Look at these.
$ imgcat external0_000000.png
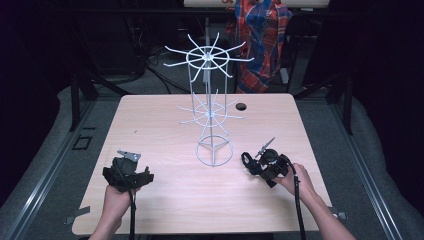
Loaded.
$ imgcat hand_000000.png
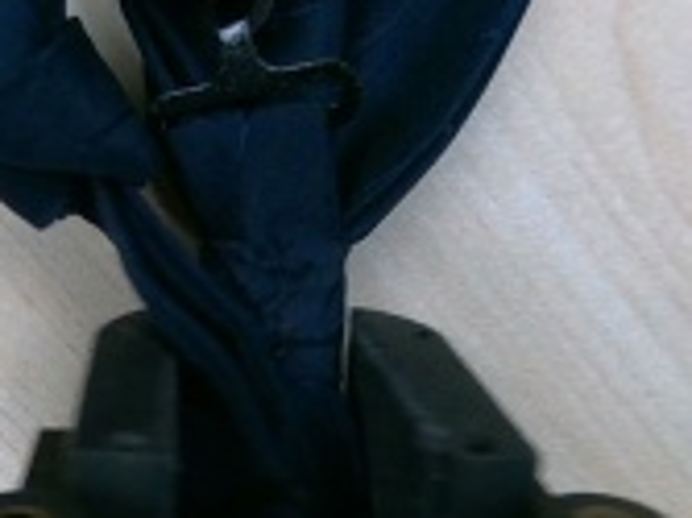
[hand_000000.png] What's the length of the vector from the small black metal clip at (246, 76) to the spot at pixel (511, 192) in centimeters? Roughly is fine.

5 cm.

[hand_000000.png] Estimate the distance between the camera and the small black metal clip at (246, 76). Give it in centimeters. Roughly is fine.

9 cm.

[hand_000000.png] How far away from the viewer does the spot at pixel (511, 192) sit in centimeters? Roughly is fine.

12 cm.

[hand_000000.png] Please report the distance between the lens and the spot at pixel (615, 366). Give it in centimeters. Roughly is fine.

12 cm.

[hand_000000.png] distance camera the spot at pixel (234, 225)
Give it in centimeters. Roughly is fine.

9 cm.

